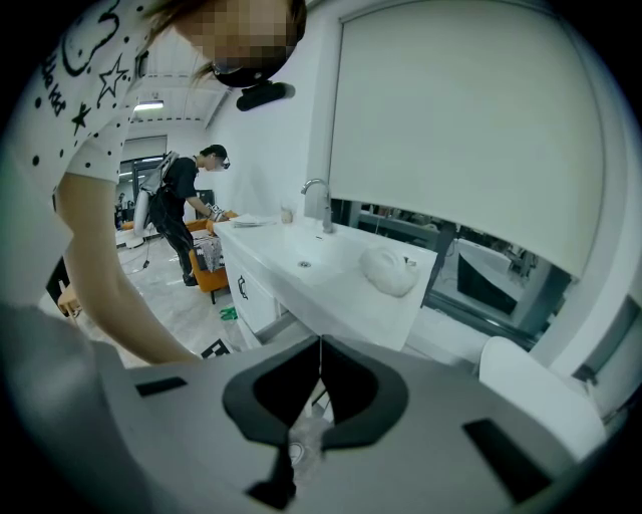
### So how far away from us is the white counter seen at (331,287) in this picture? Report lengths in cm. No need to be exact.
36

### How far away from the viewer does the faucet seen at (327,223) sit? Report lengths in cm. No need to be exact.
71

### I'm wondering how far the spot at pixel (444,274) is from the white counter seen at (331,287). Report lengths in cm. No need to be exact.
129

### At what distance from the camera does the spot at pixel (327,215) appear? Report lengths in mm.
687

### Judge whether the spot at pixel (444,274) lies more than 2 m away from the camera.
No.

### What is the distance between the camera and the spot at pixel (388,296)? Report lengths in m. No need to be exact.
0.34

